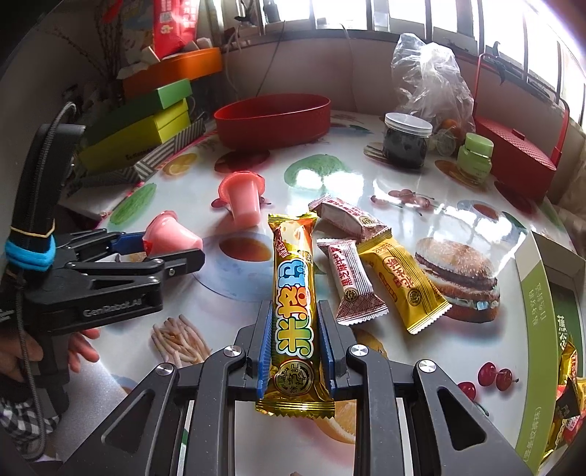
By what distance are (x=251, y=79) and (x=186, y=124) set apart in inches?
8.82

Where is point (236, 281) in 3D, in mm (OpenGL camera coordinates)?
(-44, -25, -170)

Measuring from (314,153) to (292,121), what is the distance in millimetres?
61

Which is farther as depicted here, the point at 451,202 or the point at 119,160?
the point at 119,160

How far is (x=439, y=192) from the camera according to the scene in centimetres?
22.6

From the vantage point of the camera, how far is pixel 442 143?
11.16 inches

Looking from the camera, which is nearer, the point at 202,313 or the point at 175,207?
the point at 202,313

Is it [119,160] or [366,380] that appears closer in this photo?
[366,380]

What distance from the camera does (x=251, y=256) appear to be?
0.18 m

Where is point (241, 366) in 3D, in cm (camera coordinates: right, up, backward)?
(-1.9, -4.3, -7.4)

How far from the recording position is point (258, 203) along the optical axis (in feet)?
0.66

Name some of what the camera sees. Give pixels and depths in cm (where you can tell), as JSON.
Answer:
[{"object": "red basket", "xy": [516, 153]}, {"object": "long gold snack bar", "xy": [295, 293], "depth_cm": 11.2}, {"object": "green carton", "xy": [549, 322]}, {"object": "dark jar", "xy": [407, 141], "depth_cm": 25.0}, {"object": "green pot", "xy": [474, 153], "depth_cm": 22.1}]

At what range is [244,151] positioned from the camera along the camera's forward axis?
1.073ft

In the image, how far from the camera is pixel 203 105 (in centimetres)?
48.6

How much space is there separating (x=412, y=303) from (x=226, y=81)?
669 mm

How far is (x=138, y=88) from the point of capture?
0.36 m

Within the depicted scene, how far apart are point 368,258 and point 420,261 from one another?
0.168ft

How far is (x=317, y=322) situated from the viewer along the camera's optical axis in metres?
0.10
